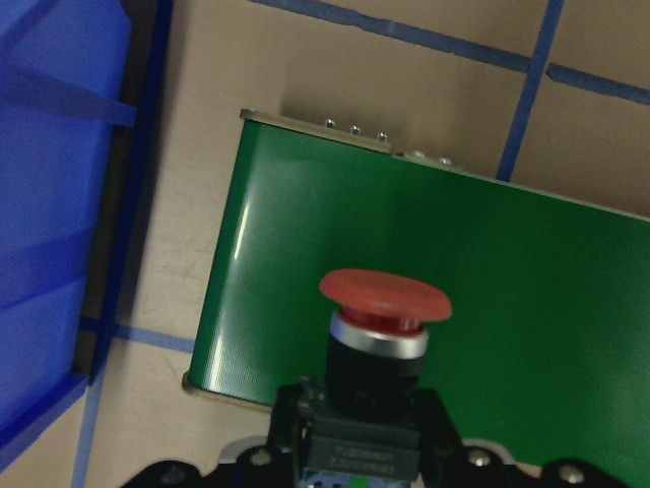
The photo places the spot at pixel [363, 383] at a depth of fourteen centimetres.
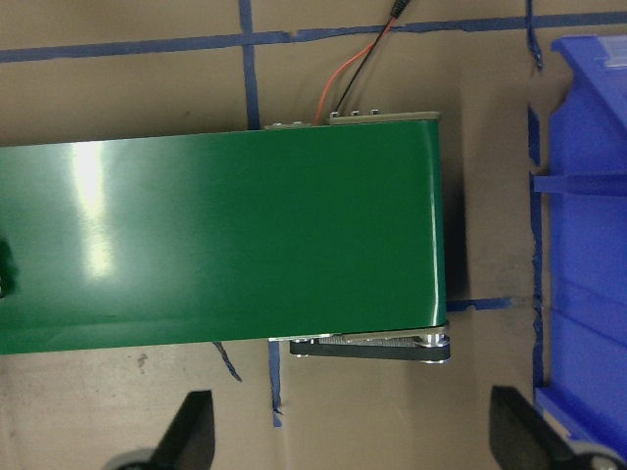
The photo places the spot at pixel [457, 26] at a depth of thirty-eight centimetres.
